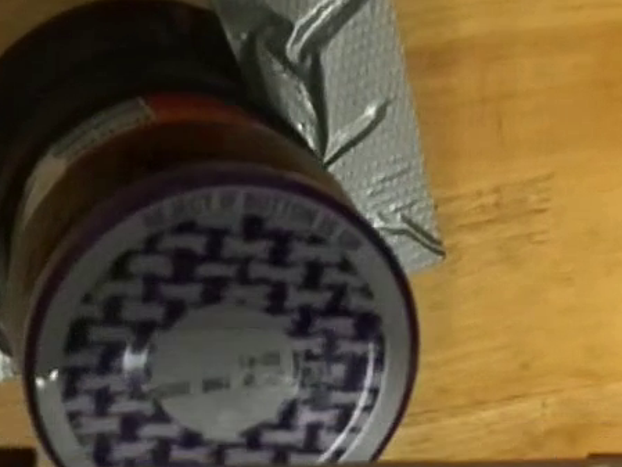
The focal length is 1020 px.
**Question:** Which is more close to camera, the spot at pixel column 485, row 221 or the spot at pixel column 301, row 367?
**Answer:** spot at pixel column 301, row 367

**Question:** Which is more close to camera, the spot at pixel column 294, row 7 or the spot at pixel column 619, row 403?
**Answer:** spot at pixel column 294, row 7

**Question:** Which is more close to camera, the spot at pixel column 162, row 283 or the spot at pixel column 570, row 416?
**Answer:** spot at pixel column 162, row 283

